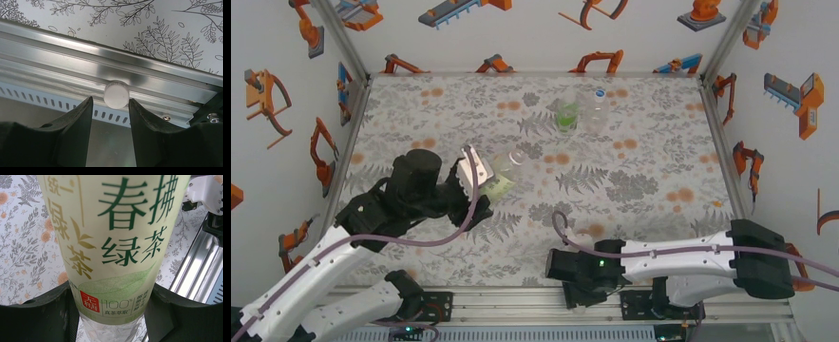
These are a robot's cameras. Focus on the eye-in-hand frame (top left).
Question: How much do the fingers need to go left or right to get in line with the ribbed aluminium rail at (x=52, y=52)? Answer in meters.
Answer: Estimate: 0.060 meters left.

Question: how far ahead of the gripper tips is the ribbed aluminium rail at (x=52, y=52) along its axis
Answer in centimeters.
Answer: 3.3 centimeters more.

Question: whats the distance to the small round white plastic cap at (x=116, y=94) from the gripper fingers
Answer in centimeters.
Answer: 1.0 centimeters away.

